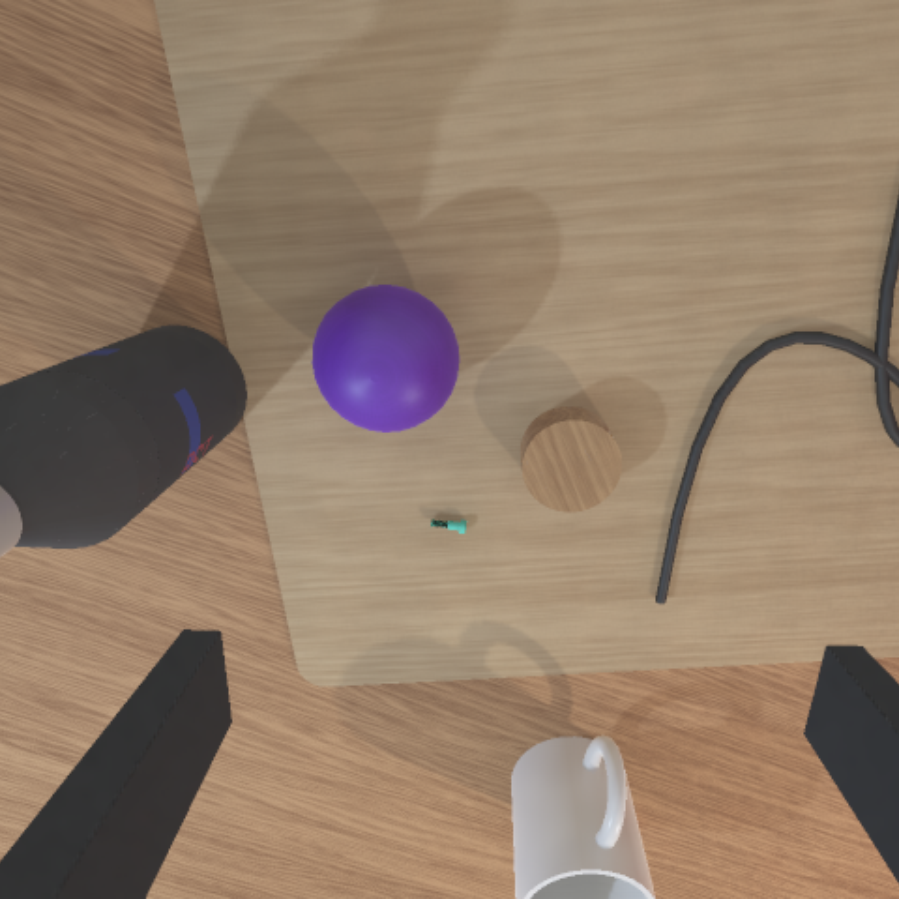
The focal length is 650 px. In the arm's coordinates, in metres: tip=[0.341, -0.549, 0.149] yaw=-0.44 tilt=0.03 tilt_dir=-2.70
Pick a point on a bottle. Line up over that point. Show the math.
Bottle: pixel (70, 452)
Where the gripper would land: (500, 361)
Offset right in the picture: about -0.145 m
Offset up in the picture: about -0.007 m
Picture right, in the arm's axes = (cos(yaw), sin(yaw)) = (cos(-0.44), sin(-0.44)) = (0.905, -0.426)
Picture up, in the arm's axes = (-sin(yaw), cos(yaw)) = (0.426, 0.905)
Move = offset right * picture right + offset up * picture up = -0.145 * (0.905, -0.426) + (-0.007) * (0.426, 0.905) = (-0.134, 0.055) m
Target = tip + move = (0.341, -0.549) + (-0.134, 0.055) = (0.207, -0.494) m
Length of the move = sqrt((-0.134)^2 + 0.055^2) = 0.145 m
Already lined up (within 0.02 m)? 0.145 >= 0.02, so no
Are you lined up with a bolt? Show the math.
Bolt: pixel (450, 525)
Where the gripper would land: (500, 361)
Offset right in the picture: about -0.024 m
Offset up in the picture: about -0.092 m
Picture right, in the arm's axes = (cos(yaw), sin(yaw)) = (cos(-0.44), sin(-0.44)) = (0.905, -0.426)
Picture up, in the arm's axes = (-sin(yaw), cos(yaw)) = (0.426, 0.905)
Move = offset right * picture right + offset up * picture up = -0.024 * (0.905, -0.426) + (-0.092) * (0.426, 0.905) = (-0.061, -0.073) m
Target = tip + move = (0.341, -0.549) + (-0.061, -0.073) = (0.280, -0.622) m
Length of the move = sqrt((-0.061)^2 + (-0.073)^2) = 0.095 m
Lined up (within 0.02 m)? 0.095 >= 0.02, so no
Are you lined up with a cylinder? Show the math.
Cylinder: pixel (570, 459)
Where the gripper would land: (500, 361)
Offset right in the picture: about 0.037 m
Offset up in the picture: about -0.043 m
Picture right, in the arm's axes = (cos(yaw), sin(yaw)) = (cos(-0.44), sin(-0.44)) = (0.905, -0.426)
Picture up, in the arm's axes = (-sin(yaw), cos(yaw)) = (0.426, 0.905)
Move = offset right * picture right + offset up * picture up = 0.037 * (0.905, -0.426) + (-0.043) * (0.426, 0.905) = (0.015, -0.055) m
Target = tip + move = (0.341, -0.549) + (0.015, -0.055) = (0.356, -0.604) m
Length of the move = sqrt(0.015^2 + (-0.055)^2) = 0.057 m
Lined up (within 0.02 m)? 0.057 >= 0.02, so no
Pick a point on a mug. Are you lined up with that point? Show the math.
Mug: pixel (574, 825)
Where the gripper would land: (500, 361)
Offset right in the picture: about 0.052 m
Offset up in the picture: about -0.249 m
Picture right, in the arm's axes = (cos(yaw), sin(yaw)) = (cos(-0.44), sin(-0.44)) = (0.905, -0.426)
Picture up, in the arm's axes = (-sin(yaw), cos(yaw)) = (0.426, 0.905)
Move = offset right * picture right + offset up * picture up = 0.052 * (0.905, -0.426) + (-0.249) * (0.426, 0.905) = (-0.059, -0.247) m
Target = tip + move = (0.341, -0.549) + (-0.059, -0.247) = (0.282, -0.796) m
Length of the move = sqrt((-0.059)^2 + (-0.247)^2) = 0.254 m
Lined up (within 0.02 m)? 0.254 >= 0.02, so no
